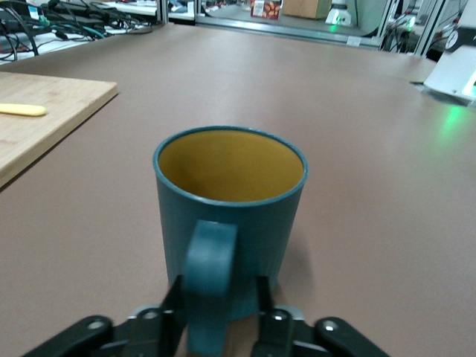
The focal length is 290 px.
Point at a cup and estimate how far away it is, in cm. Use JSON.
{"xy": [230, 181], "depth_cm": 18.9}
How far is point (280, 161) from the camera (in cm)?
17.0
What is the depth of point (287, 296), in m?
0.188
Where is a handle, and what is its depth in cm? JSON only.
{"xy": [210, 254], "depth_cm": 11.2}
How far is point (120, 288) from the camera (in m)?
0.182
